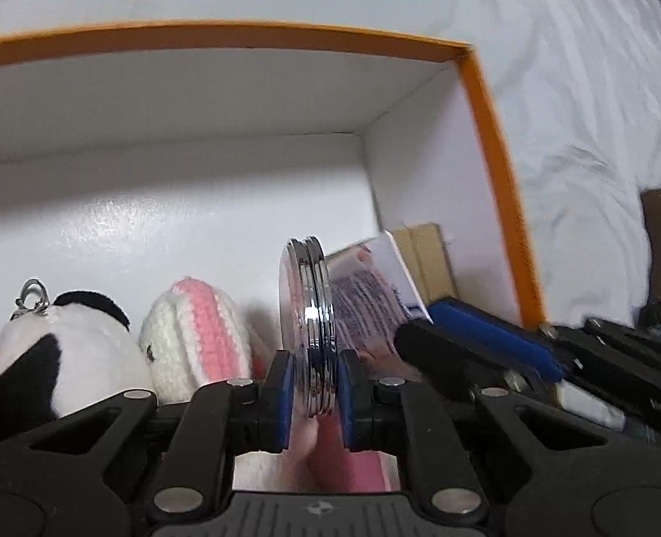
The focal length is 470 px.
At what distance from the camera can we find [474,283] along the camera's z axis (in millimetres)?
229

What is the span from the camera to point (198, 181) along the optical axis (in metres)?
0.249

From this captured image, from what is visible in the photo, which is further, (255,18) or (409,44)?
(255,18)

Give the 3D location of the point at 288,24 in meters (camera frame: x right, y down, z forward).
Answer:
(-0.015, -0.089, 0.156)

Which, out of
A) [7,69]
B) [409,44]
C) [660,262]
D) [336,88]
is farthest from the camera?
[660,262]

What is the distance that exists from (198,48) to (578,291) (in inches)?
14.66

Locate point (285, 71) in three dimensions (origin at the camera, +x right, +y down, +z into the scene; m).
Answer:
(-0.019, -0.085, 0.192)

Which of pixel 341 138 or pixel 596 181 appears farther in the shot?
pixel 596 181

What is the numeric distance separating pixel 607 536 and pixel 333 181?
0.256m

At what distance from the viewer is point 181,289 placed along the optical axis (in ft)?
0.620

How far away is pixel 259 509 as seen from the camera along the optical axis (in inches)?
2.32

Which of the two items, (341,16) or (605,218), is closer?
(341,16)

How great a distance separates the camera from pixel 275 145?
272 mm

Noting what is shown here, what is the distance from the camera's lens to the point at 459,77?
21.1cm

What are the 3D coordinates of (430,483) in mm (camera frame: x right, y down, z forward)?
(15, 32, 64)

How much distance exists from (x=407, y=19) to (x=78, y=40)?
29.1cm

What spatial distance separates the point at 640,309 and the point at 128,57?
520 mm

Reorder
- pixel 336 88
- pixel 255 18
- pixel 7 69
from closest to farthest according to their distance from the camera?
pixel 7 69
pixel 336 88
pixel 255 18

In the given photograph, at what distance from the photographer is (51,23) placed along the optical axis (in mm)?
218

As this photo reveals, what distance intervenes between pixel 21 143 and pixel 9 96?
0.165 ft

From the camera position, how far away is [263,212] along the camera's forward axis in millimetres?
263

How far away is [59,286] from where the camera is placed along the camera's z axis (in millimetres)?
208

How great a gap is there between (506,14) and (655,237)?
312 millimetres
